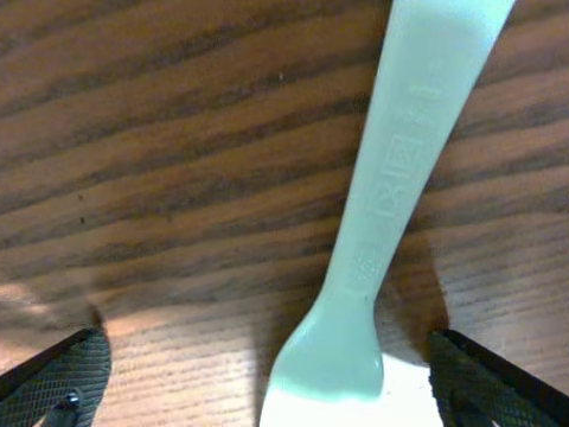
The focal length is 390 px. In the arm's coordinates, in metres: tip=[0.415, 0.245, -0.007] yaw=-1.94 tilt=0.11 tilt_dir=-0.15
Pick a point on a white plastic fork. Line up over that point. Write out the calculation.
White plastic fork: at (442, 31)
Where the gripper would land: (258, 339)
Offset right in the image: about 0.034 m
Offset up in the image: about 0.072 m
Image right, in the arm's axes = (cos(yaw), sin(yaw)) = (cos(-1.94), sin(-1.94)) = (-0.361, -0.933)
Image up, in the arm's axes = (-sin(yaw), cos(yaw)) = (0.933, -0.361)
Move = offset right * image right + offset up * image up = 0.034 * (-0.361, -0.933) + 0.072 * (0.933, -0.361) = (0.055, -0.058) m
Goal = tip + move = (0.415, 0.245) + (0.055, -0.058) = (0.470, 0.187) m
Distance to move = sqrt(0.055^2 + (-0.058)^2) = 0.080 m
Already lined up (within 0.02 m)? 0.080 >= 0.02, so no
